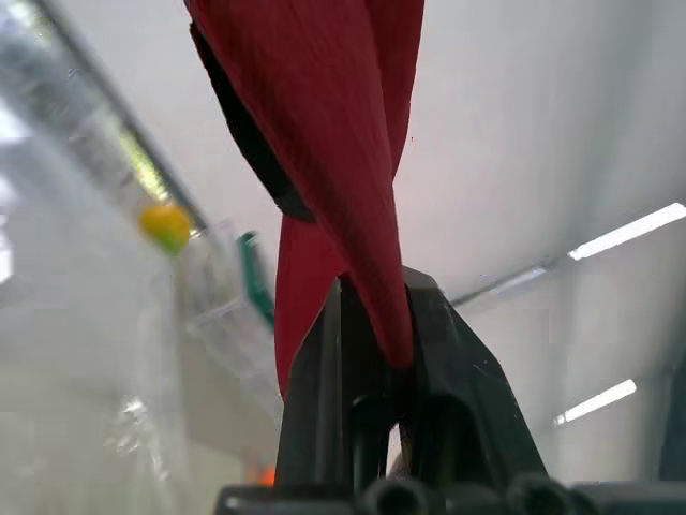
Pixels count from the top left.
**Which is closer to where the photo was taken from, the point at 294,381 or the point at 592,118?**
The point at 294,381.

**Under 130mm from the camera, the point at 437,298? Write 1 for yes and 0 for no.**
1

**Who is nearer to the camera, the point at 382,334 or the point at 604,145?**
The nearer one is the point at 382,334.

